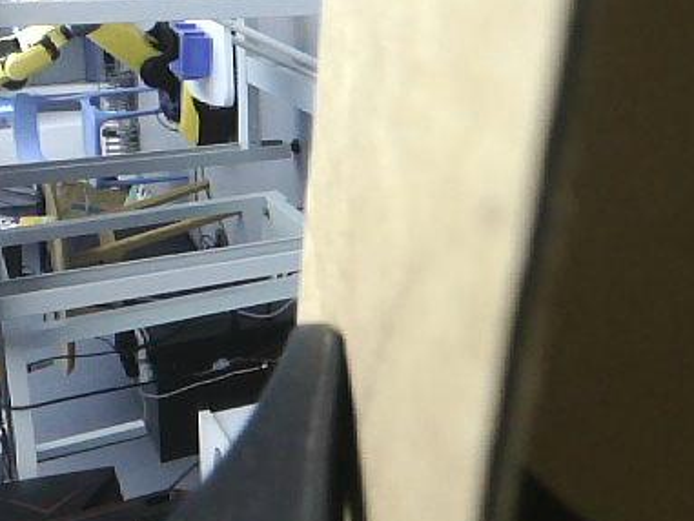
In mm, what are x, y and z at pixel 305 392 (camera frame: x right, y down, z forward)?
(-4, 14, 98)

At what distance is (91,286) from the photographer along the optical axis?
2.446 metres

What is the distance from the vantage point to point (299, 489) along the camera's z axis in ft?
0.266

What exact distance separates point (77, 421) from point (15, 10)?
1579mm

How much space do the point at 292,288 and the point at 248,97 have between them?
3.441 ft

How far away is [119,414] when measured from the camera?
3238mm

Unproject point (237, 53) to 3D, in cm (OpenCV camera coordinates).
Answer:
(-42.5, -80.1, 342.7)

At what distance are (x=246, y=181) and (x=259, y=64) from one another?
545 mm

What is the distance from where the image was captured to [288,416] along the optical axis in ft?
0.307

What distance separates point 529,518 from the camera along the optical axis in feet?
0.247

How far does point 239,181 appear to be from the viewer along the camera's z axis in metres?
3.727

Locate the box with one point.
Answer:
[436, 90]

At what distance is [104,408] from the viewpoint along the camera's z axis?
324.7 cm

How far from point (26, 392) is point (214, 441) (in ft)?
2.122

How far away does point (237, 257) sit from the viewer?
8.389 ft
